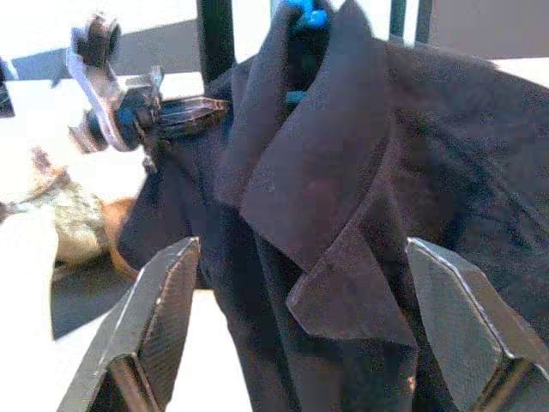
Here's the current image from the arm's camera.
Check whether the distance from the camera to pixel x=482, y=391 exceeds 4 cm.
Yep
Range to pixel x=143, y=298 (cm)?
The depth is 7.8 cm.
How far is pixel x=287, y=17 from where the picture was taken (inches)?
Pixel x=287, y=17 sits about 7.1 in away.
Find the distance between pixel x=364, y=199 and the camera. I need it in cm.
15.5 cm or so.
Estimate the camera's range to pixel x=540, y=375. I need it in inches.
I'd say 2.5 in.
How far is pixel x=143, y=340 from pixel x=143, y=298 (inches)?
Approximately 0.4 in.
